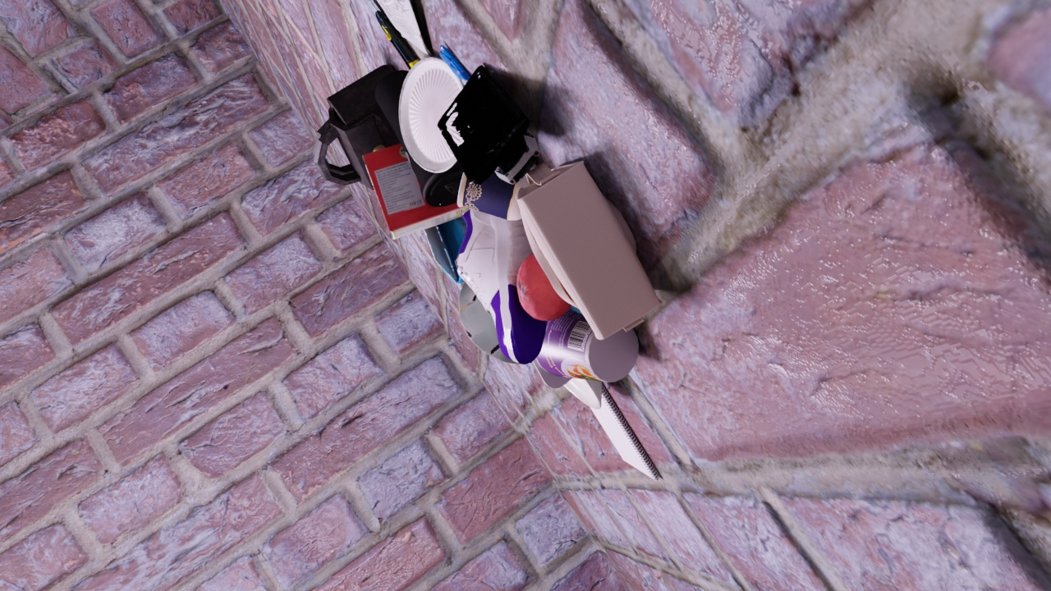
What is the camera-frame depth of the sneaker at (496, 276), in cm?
101.6
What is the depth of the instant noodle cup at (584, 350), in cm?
102.6
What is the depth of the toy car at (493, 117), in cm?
85.6
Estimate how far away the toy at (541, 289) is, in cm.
96.5
